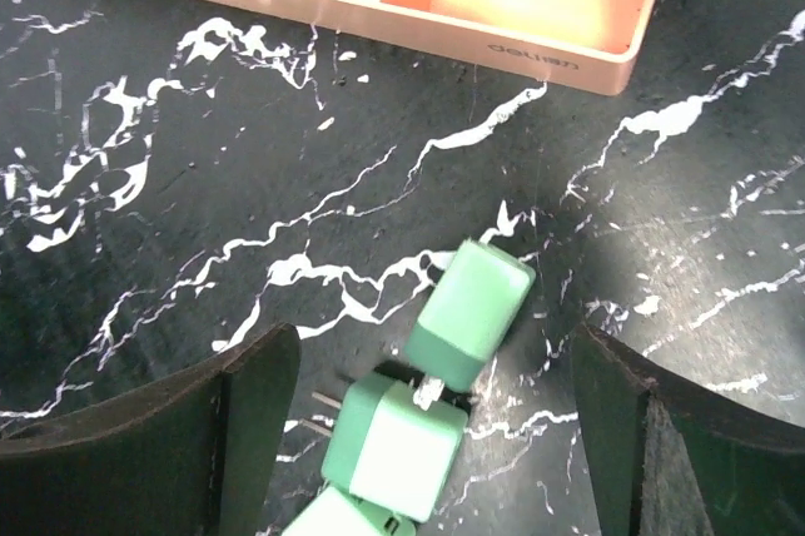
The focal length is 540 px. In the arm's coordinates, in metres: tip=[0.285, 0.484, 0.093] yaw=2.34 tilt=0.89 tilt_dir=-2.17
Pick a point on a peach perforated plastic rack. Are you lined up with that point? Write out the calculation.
Peach perforated plastic rack: pixel (546, 21)
Spot straight below the gripper: (456, 324)
Offset right in the picture ~ 0.027 m
Offset up in the picture ~ 0.110 m
Picture right, in the arm's axes = (cos(yaw), sin(yaw)) = (cos(2.34), sin(2.34)) = (-0.696, 0.718)
Picture up, in the arm's axes = (-sin(yaw), cos(yaw)) = (-0.718, -0.696)
Move = offset right * picture right + offset up * picture up = 0.027 * (-0.696, 0.718) + 0.110 * (-0.718, -0.696) = (-0.098, -0.057) m
Goal = tip + move = (0.285, 0.484) + (-0.098, -0.057) = (0.187, 0.427) m
Distance to move = sqrt((-0.098)**2 + (-0.057)**2) = 0.113 m
Lined up (within 0.02 m)? 0.113 >= 0.02, so no
